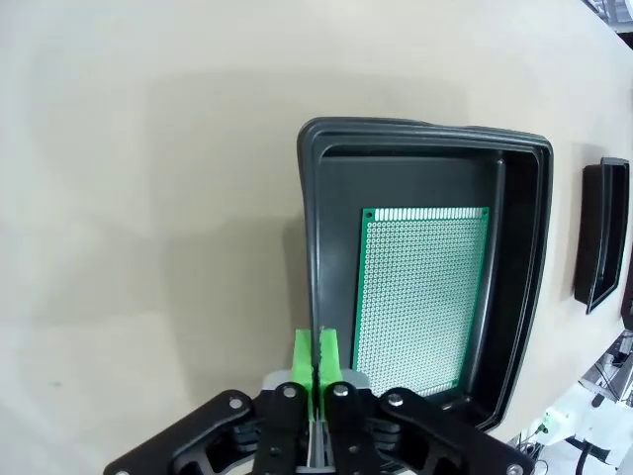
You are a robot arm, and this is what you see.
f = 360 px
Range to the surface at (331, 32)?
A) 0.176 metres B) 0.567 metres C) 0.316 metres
A
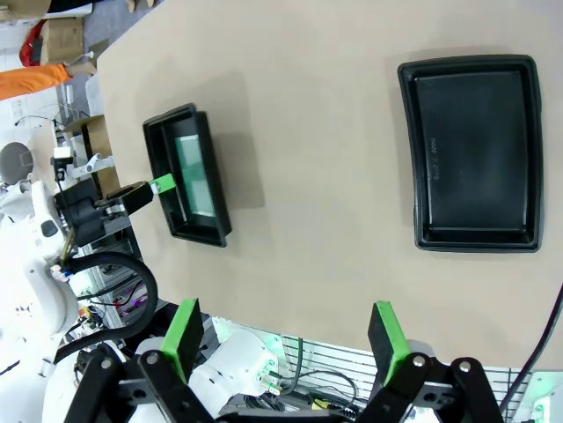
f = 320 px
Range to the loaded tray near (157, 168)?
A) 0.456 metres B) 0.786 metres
A
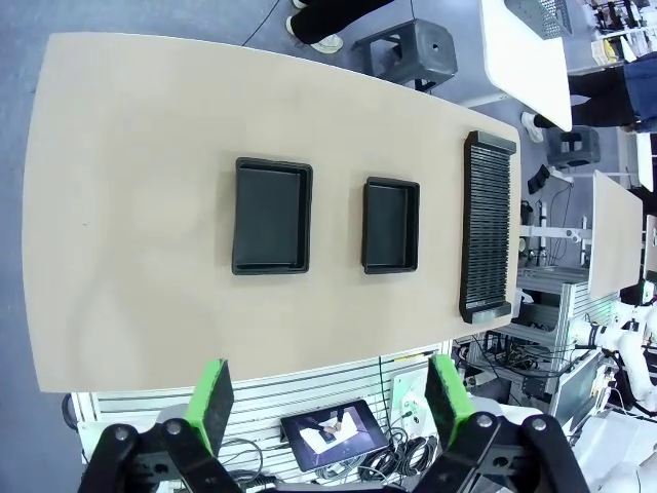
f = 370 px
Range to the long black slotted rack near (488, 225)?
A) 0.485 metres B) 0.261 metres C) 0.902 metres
C
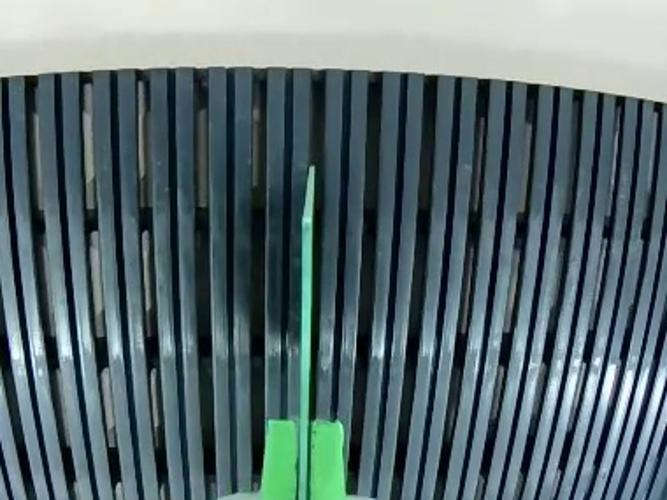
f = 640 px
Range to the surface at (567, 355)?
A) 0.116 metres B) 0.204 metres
B
